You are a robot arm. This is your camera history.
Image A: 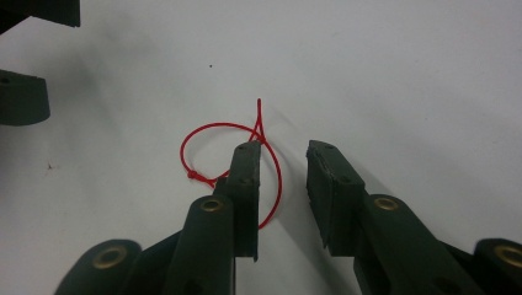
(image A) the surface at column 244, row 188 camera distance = 7.2 centimetres.
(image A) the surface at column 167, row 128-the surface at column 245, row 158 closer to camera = The surface at column 245, row 158.
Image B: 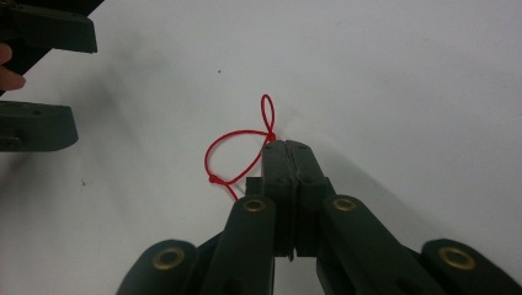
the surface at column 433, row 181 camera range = 10.3 centimetres.
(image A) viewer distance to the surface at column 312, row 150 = 9.3 centimetres.
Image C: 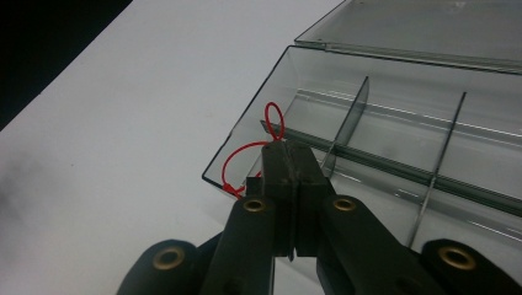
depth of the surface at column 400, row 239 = 15.4 centimetres.
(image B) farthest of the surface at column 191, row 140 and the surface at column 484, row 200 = The surface at column 191, row 140.
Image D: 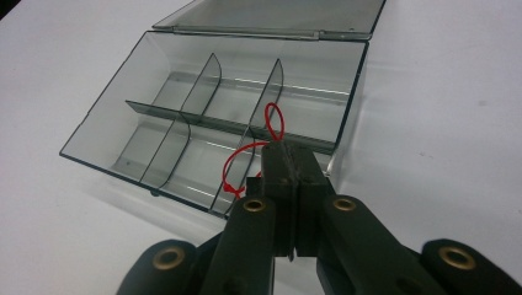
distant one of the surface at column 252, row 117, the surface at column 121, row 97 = The surface at column 121, row 97.
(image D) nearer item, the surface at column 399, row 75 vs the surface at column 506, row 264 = The surface at column 506, row 264.
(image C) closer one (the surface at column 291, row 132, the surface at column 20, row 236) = The surface at column 291, row 132.
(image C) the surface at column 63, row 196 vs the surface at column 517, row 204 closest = The surface at column 517, row 204.
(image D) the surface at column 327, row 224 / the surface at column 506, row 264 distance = 12.1 centimetres.
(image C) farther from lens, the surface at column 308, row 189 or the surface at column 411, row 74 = The surface at column 411, row 74.
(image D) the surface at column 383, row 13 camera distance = 22.1 centimetres.
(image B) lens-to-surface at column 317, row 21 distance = 15.8 centimetres.
